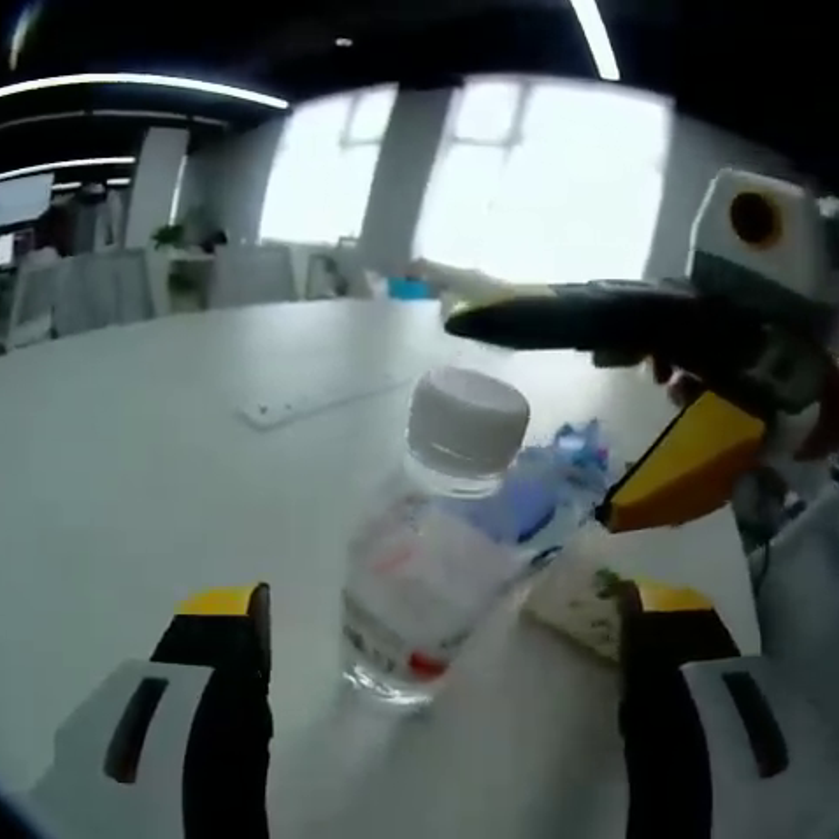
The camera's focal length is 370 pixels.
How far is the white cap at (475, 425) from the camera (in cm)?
9.8
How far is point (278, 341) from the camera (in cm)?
66.8
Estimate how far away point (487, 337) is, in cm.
14.9
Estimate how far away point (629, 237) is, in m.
1.97
